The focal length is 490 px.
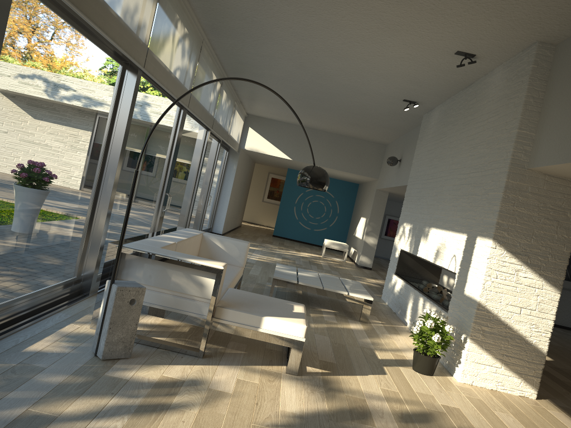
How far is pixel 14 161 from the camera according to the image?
3033 mm

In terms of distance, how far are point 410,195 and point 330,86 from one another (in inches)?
81.6

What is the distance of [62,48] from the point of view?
3290 millimetres

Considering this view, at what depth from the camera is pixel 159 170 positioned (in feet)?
19.3

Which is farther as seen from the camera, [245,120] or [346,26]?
[245,120]

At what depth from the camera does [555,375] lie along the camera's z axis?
5.41 metres

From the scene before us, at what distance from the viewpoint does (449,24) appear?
14.3 ft

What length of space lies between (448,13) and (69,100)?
3.09 metres

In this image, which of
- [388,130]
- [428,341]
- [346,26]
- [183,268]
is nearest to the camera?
[183,268]

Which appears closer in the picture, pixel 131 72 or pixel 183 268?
pixel 183 268

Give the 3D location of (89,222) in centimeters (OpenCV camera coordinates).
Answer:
(-173, 13, 437)

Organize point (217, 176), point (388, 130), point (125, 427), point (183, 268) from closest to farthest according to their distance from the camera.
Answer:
point (125, 427), point (183, 268), point (388, 130), point (217, 176)

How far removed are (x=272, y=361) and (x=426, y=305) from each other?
258cm

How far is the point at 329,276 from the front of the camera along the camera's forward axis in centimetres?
700

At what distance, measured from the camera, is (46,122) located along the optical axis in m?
3.29

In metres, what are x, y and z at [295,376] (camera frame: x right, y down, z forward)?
(0.07, 1.22, 3.57)

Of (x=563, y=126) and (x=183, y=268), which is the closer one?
(x=183, y=268)

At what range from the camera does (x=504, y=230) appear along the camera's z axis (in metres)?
4.31

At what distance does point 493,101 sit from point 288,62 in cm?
282

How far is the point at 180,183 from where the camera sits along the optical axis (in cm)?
714

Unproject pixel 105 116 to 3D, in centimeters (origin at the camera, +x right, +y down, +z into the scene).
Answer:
(-154, -77, 421)

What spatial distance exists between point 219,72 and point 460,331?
5310mm

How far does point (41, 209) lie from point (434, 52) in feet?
13.0
